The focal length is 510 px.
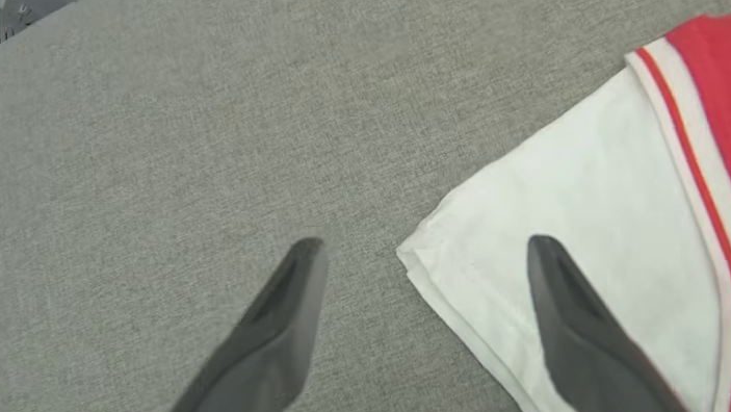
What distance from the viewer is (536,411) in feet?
0.603

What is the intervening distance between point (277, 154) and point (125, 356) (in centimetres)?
11.2

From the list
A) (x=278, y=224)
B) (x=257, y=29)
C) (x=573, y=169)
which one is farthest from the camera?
(x=257, y=29)

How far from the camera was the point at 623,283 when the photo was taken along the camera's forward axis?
0.184 m

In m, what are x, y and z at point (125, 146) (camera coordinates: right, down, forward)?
(-0.118, -0.029, 0.259)

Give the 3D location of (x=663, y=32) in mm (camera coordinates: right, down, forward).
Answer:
(126, -73, 204)

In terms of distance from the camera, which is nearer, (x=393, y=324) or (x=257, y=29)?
(x=393, y=324)

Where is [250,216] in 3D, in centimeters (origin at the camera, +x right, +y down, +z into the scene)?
(-5.1, 0.5, 23.0)

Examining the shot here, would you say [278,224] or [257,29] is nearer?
[278,224]

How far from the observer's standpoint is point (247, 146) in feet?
0.785

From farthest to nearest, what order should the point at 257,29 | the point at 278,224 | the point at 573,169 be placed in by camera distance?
the point at 257,29 → the point at 278,224 → the point at 573,169

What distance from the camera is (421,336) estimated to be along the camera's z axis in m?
0.200

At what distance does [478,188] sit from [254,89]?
11.8cm

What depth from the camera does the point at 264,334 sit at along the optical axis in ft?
0.265

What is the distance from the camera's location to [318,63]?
24.1cm

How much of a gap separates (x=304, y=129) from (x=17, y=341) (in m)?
0.172

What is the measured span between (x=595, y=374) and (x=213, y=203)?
195 millimetres

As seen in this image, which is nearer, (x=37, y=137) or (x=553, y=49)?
(x=553, y=49)

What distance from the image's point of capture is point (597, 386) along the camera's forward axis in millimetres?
72

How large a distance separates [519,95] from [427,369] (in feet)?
0.395

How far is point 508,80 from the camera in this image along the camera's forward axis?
21.5 cm

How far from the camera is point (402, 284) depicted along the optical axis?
0.206 meters

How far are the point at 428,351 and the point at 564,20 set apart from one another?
15.3 cm
